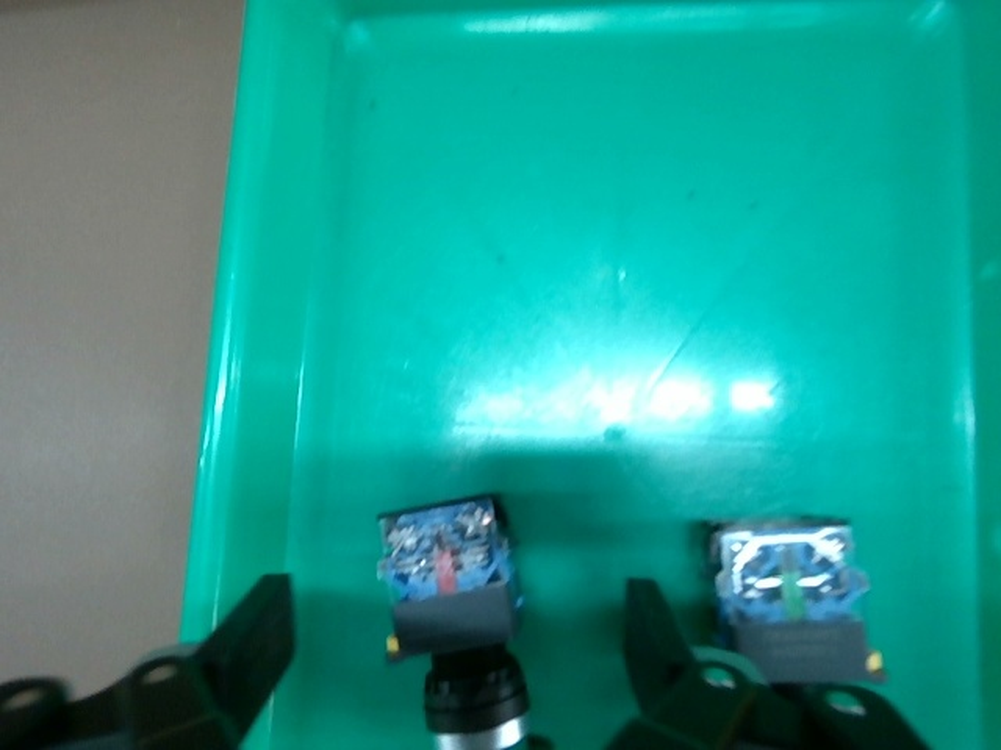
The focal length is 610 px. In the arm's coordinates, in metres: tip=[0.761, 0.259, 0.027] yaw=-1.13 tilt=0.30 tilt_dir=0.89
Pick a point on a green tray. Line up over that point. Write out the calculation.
Green tray: at (642, 272)
Going straight down, the gripper lands at: (464, 597)
Error right in the image ≈ 0.054 m
Error up in the image ≈ 0.097 m
Image right, in the arm's axes = (cos(yaw), sin(yaw)) = (cos(-1.13), sin(-1.13)) = (0.427, -0.904)
Image up, in the arm's axes = (-sin(yaw), cos(yaw)) = (0.904, 0.427)
Move = error right × image right + error up × image up = 0.054 × (0.427, -0.904) + 0.097 × (0.904, 0.427) = (0.111, -0.007) m
New position = tip + move = (0.761, 0.259) + (0.111, -0.007) = (0.872, 0.252) m
Distance to move = √(0.111² + (-0.007)²) = 0.111 m
Lined up before moving (within 0.02 m)? 0.111 ≥ 0.02, so no
